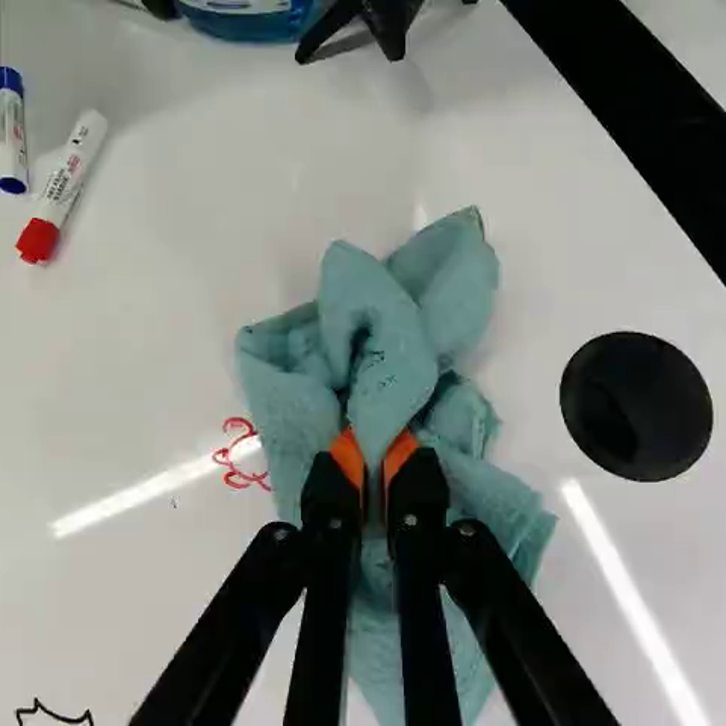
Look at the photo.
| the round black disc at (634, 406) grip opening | 9.1 cm. |
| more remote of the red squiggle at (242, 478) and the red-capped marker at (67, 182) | The red-capped marker. |
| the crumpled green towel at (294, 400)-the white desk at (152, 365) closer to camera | The crumpled green towel. |
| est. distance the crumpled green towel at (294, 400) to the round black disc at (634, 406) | 19.9 cm. |
